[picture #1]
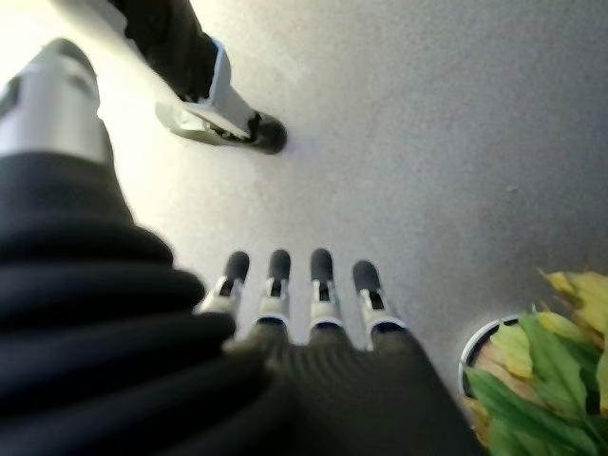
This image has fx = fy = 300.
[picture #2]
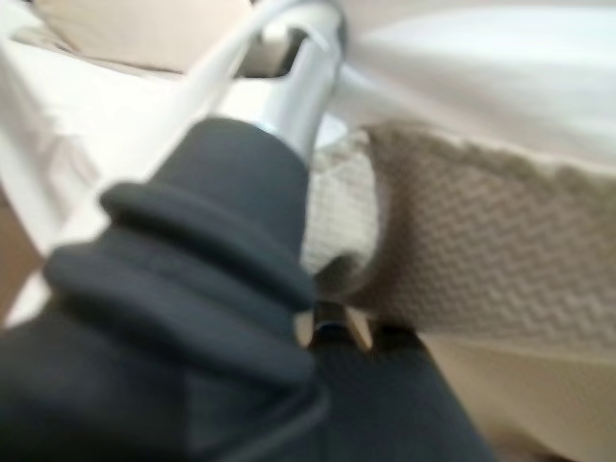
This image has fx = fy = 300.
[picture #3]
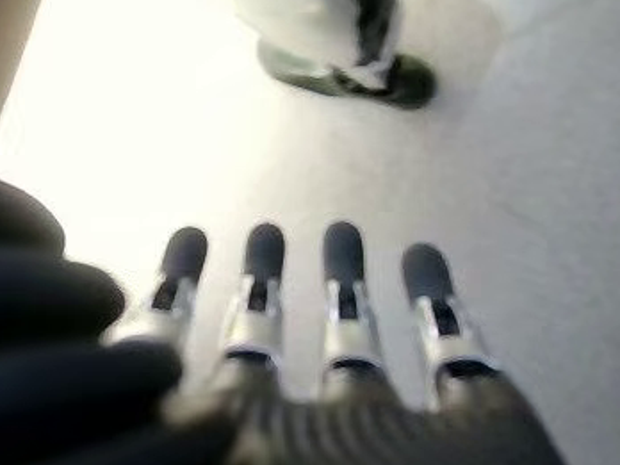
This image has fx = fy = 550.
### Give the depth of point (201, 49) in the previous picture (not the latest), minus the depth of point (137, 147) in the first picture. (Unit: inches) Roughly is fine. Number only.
14

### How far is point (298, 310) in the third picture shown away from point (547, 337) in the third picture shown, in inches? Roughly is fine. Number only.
10

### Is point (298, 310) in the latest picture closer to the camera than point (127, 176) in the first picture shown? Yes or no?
No.

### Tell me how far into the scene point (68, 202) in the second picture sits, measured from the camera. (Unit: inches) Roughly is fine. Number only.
15

